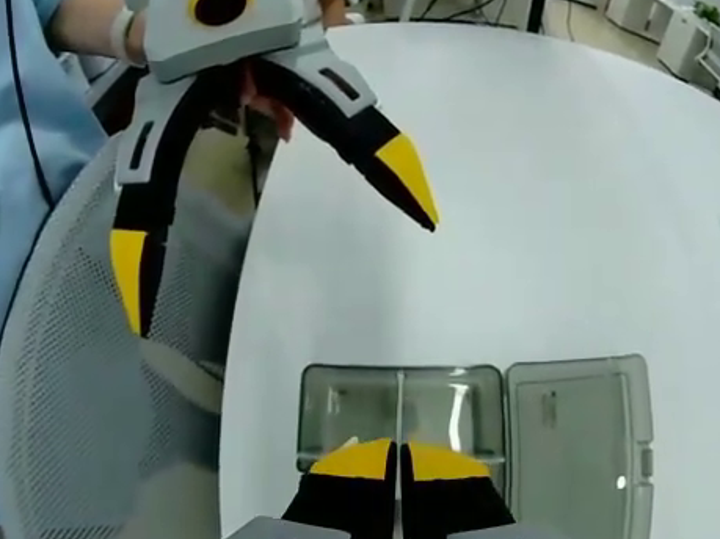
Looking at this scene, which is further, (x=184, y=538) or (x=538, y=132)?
(x=538, y=132)

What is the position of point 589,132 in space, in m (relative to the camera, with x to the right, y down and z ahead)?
(0.280, -0.182, 0.320)

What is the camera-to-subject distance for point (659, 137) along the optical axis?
0.313 metres

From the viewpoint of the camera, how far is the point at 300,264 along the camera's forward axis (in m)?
0.278

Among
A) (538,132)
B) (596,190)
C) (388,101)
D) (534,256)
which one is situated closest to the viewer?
(534,256)

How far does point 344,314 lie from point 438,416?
102 millimetres

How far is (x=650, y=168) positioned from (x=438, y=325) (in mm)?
355

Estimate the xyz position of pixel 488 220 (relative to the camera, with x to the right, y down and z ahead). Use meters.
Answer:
(0.111, -0.045, 0.273)

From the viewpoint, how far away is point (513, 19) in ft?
5.724

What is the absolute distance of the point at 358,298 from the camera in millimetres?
255

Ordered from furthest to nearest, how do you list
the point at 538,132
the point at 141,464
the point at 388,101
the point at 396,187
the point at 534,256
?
the point at 388,101 > the point at 538,132 > the point at 534,256 > the point at 141,464 > the point at 396,187

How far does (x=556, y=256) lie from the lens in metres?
0.249

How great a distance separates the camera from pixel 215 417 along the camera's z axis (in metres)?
0.248

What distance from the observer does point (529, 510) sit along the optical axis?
14.1 cm

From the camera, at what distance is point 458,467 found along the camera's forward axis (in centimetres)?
8.0

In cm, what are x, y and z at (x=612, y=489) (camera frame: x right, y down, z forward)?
(16.4, 14.6, 13.5)

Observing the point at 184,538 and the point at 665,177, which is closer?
the point at 184,538

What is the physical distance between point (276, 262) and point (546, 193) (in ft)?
0.854

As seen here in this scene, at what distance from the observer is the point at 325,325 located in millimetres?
249

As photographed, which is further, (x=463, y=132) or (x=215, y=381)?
(x=463, y=132)

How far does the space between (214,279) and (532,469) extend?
0.283 metres

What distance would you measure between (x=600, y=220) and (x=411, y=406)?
25.0cm

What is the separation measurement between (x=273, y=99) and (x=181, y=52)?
78 millimetres
